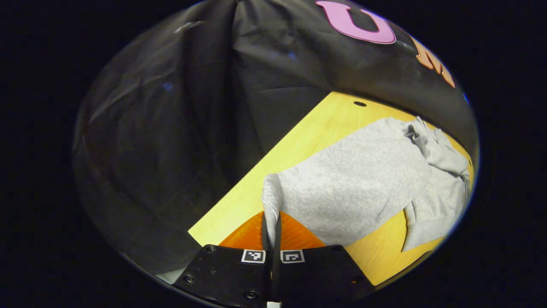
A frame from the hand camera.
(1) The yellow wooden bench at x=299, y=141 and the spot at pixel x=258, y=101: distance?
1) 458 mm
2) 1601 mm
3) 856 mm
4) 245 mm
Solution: 1
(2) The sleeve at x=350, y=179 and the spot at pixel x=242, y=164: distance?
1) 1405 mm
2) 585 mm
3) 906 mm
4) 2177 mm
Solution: 2
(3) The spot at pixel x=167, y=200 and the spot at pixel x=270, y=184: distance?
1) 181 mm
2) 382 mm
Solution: 2
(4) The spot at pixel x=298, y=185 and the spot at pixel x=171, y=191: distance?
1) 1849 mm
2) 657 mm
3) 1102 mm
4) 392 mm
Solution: 4
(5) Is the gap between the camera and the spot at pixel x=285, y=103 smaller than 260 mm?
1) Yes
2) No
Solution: 2
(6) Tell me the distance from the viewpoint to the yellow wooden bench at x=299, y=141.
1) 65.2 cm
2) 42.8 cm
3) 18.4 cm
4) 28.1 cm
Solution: 4
